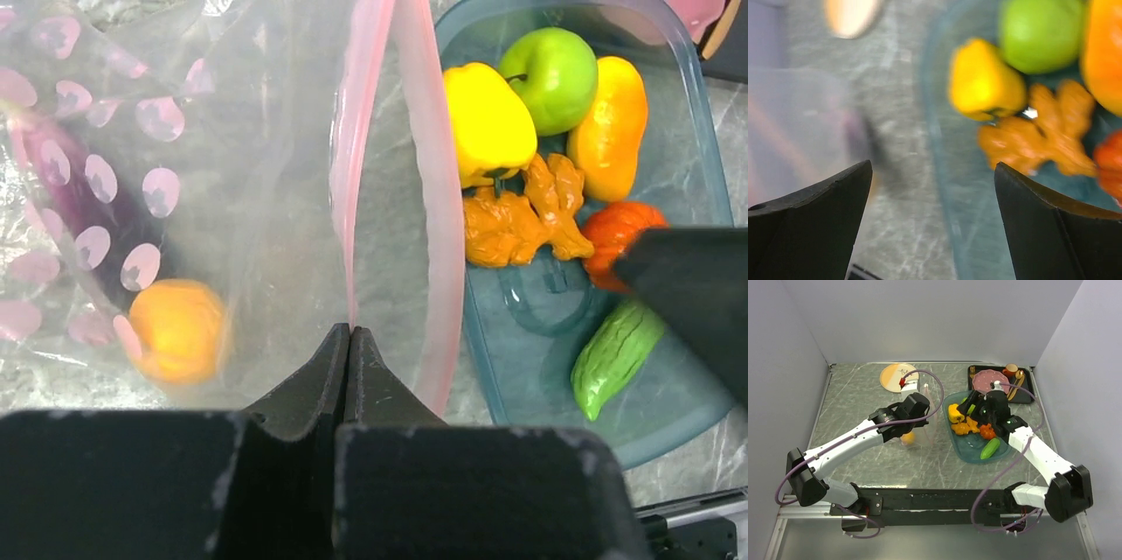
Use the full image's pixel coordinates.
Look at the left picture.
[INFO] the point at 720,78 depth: 47.6 cm
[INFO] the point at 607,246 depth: 37.5 cm
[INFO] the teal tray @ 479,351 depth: 39.7 cm
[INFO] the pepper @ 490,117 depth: 32.5 cm
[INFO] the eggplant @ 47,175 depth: 30.3 cm
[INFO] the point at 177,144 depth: 33.0 cm
